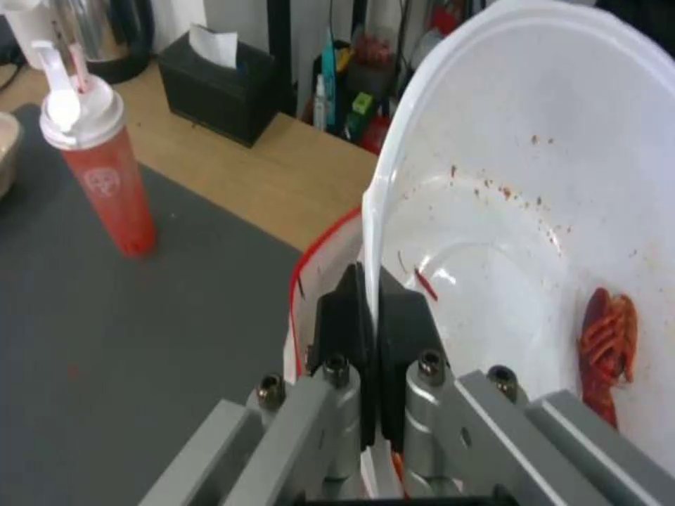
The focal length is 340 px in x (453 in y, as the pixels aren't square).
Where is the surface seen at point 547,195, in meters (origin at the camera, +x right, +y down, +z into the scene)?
(0.119, -0.025, 0.193)

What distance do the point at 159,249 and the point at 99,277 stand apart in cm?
8.8

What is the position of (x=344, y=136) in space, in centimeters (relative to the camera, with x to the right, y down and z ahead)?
(1.8, -26.7, 103.6)

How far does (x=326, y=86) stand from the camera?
96.8 centimetres

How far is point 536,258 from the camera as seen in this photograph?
196 mm

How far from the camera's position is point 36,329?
465 mm

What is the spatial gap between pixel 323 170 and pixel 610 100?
0.550 meters

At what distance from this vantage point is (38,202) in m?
0.571

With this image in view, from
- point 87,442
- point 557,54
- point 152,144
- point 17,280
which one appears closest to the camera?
point 557,54

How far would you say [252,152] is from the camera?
27.12 inches

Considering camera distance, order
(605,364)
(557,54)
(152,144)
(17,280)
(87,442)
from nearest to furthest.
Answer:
(557,54) < (605,364) < (87,442) < (17,280) < (152,144)

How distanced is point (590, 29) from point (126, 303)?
0.563 meters

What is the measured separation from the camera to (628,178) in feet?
0.578

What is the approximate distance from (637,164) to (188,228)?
57.4 cm

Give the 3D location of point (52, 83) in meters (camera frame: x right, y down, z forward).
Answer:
(-0.313, -0.140, 0.369)

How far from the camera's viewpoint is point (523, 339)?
7.43 inches

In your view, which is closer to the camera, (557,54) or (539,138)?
(557,54)

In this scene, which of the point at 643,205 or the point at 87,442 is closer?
the point at 643,205

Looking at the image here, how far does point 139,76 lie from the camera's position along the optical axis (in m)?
0.777

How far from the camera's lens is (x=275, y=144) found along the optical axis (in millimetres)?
709

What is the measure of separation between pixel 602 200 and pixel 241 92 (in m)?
0.591

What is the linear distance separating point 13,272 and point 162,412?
0.301m

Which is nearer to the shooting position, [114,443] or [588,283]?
[588,283]
